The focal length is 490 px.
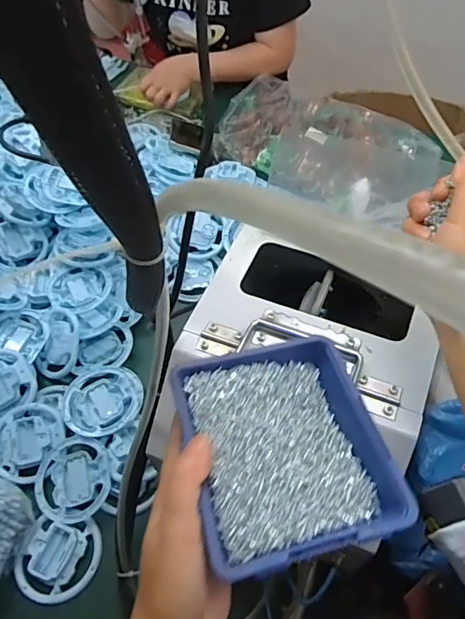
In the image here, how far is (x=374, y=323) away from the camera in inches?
22.41

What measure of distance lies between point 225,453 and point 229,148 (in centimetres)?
77.6

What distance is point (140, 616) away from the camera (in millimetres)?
264

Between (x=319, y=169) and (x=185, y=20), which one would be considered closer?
(x=319, y=169)

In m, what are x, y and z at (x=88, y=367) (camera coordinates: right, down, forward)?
(-0.217, 0.087, 0.738)

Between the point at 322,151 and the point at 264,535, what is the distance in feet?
2.56

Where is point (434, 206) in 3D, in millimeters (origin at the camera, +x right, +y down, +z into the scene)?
(151, -77, 368)

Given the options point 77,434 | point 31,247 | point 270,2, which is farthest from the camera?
point 270,2

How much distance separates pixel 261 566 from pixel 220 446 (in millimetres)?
74

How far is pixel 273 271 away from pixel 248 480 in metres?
0.28

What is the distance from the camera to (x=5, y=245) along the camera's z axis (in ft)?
2.69

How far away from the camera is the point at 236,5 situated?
1.07 metres

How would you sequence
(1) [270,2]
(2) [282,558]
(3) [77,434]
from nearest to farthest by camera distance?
1. (2) [282,558]
2. (3) [77,434]
3. (1) [270,2]

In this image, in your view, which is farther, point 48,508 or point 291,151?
point 291,151

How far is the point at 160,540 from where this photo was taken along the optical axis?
0.27 metres

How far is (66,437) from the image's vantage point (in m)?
0.68

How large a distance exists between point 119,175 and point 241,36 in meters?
1.15

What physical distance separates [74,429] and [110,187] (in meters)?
0.62

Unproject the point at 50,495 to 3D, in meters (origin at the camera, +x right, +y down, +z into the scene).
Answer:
(-0.240, 0.245, 0.648)

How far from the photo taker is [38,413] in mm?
700

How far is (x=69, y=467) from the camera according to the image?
66.0cm

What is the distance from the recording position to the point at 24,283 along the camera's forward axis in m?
0.81

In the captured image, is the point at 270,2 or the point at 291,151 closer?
the point at 291,151
